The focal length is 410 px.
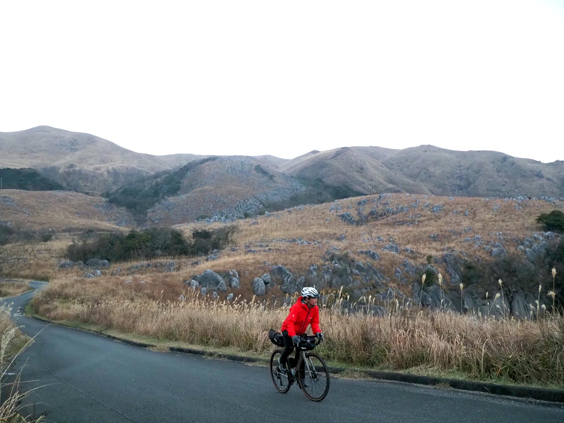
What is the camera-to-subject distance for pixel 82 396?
6.86 m

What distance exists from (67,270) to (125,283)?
46.7 feet

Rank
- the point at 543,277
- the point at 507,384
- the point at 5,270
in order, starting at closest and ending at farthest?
the point at 507,384
the point at 543,277
the point at 5,270

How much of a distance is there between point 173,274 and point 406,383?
920 inches

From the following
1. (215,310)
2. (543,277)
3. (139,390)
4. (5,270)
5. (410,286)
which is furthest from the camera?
(5,270)

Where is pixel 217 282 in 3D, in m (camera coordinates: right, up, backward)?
(-4.07, -4.49, -25.77)

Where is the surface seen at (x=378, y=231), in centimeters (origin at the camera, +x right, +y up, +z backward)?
(1026, -217, -4328)

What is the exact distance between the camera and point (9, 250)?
44.1 m

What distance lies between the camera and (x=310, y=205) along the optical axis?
62.6 meters

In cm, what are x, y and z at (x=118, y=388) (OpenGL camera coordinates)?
(-289, -313, -723)

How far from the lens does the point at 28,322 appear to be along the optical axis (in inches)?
764

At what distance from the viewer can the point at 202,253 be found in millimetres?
38250

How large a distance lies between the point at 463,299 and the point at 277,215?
35.6 meters

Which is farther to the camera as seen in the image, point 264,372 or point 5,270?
point 5,270

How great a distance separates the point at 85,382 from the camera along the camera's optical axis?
7.92 metres

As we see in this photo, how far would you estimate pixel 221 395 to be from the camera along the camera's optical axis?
21.2 ft

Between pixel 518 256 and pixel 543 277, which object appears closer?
pixel 543 277

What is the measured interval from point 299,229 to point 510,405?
42336mm

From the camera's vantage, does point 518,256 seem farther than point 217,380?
Yes

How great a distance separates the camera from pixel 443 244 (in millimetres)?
35031

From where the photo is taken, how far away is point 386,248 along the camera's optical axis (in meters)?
32.8

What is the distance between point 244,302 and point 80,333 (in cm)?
803

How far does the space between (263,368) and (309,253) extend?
2288cm
